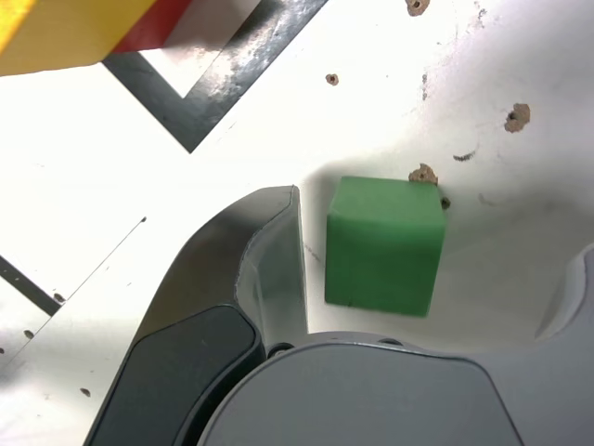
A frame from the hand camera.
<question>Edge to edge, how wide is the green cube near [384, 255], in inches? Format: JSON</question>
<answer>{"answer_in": 1.6}</answer>
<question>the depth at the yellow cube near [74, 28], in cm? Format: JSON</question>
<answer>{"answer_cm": 9.3}</answer>
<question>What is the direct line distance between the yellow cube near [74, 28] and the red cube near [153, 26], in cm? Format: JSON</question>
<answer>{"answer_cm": 4.3}</answer>
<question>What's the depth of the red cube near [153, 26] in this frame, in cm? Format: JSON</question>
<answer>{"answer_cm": 13.0}</answer>
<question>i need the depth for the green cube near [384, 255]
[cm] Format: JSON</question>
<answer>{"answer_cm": 12.8}</answer>
